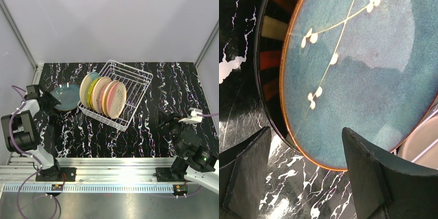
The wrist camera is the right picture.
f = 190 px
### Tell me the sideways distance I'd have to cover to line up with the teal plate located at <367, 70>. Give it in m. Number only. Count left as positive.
-0.058

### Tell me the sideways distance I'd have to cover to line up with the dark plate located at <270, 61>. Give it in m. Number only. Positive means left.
0.025

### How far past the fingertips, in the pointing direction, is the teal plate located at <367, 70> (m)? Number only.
0.063

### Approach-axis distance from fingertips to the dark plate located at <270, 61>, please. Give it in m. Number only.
0.022

